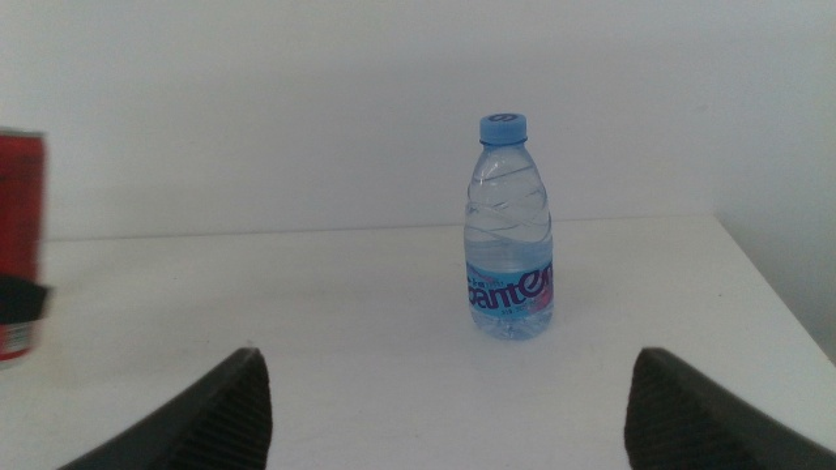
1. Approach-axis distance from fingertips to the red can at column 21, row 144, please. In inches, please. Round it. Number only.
10
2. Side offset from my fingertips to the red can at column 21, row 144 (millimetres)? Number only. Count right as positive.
-252
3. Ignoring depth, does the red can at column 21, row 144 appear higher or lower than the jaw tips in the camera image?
higher
